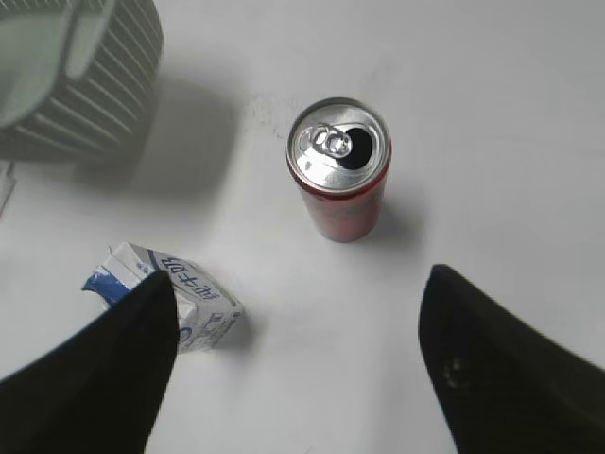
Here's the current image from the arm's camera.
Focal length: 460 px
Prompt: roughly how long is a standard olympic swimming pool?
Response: 50 metres

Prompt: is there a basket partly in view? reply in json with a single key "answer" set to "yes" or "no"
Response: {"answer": "yes"}

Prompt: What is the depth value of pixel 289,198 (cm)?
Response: 38.0 cm

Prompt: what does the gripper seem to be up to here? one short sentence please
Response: it looks like it's getting ready to pick up something from the white table.

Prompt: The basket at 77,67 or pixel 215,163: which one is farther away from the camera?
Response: pixel 215,163

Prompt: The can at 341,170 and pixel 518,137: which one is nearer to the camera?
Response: the can at 341,170

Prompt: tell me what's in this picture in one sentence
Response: two dark gripper fingers reach over a white surface with a red drink can, a small blue and white box, and part of a greyish-green basket in the corner.

